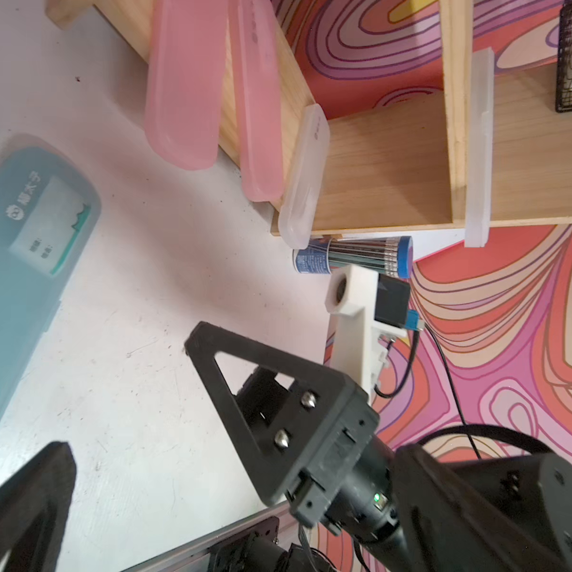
Question: Which way and how far, horizontally and vertically, to line the fingers up with the pink case near <190, 22>? Roughly is fine.
Answer: 44 mm left / 149 mm up

Question: Depth to the pink case near <190, 22>, please. Roughly is fine.
Answer: about 274 mm

